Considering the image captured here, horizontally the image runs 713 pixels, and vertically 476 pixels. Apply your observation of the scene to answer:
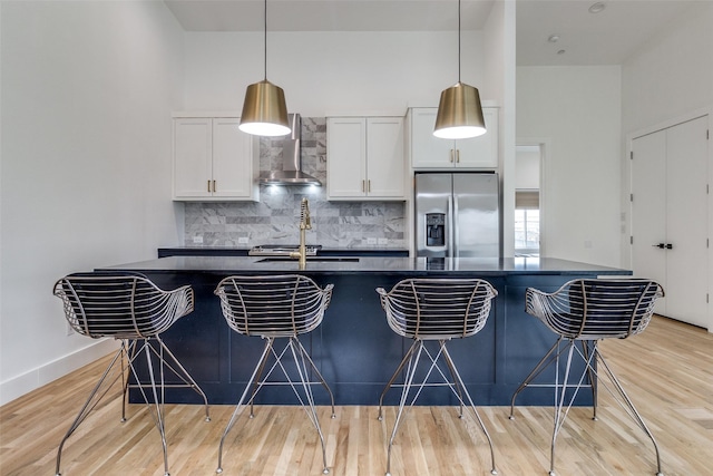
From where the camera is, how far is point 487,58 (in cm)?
429

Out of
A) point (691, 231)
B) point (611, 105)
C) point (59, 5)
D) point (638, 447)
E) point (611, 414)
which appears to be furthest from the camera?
point (611, 105)

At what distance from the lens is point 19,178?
7.89 ft

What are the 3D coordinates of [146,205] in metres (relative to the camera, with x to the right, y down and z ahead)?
(-2.16, -0.33, 3.79)

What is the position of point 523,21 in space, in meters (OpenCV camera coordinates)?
(1.86, -2.41, 4.12)

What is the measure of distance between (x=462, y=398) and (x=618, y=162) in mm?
4686

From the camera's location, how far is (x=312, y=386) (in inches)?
90.1

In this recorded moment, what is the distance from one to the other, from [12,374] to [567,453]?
130 inches

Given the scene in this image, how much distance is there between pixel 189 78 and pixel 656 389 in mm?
5578

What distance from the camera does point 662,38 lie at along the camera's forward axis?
4.49 m

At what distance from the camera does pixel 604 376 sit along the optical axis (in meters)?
2.77

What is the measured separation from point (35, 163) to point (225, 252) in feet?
6.12

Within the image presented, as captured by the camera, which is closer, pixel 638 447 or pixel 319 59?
pixel 638 447

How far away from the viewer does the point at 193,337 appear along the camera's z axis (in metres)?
2.28

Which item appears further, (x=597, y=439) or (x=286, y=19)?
(x=286, y=19)

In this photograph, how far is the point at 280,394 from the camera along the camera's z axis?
2.31 m

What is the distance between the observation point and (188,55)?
4.63 m

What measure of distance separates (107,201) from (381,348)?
269cm

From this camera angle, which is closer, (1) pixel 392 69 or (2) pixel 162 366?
(2) pixel 162 366

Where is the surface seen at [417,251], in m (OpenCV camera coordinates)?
(0.62, 0.14, 3.78)

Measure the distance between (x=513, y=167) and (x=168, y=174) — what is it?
148 inches

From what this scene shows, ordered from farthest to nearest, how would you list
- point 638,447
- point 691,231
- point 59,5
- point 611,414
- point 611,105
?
point 611,105
point 691,231
point 59,5
point 611,414
point 638,447

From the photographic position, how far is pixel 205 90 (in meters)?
4.64
